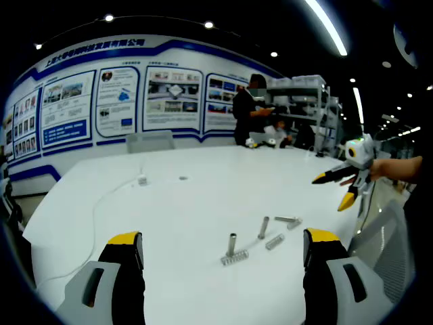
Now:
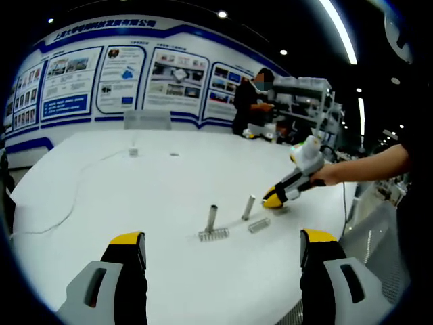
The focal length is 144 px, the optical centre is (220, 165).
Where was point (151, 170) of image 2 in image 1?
[163, 198]
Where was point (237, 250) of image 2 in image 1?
[257, 269]
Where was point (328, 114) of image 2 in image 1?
[326, 110]
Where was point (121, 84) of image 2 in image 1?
[118, 106]
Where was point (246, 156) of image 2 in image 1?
[253, 168]
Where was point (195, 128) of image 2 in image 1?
[197, 143]
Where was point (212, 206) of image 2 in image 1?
[231, 235]
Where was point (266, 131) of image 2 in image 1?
[268, 137]
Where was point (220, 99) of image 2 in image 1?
[218, 110]
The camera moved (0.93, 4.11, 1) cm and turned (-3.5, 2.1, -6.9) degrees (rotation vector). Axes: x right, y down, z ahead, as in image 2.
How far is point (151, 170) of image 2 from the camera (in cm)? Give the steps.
Same point in image 1: (163, 198)
Lens distortion: too large to triangulate
Depth ≈ 40.9 cm
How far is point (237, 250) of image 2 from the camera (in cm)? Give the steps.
Same point in image 1: (257, 269)
Lens distortion: too large to triangulate
Depth ≈ 20.9 cm
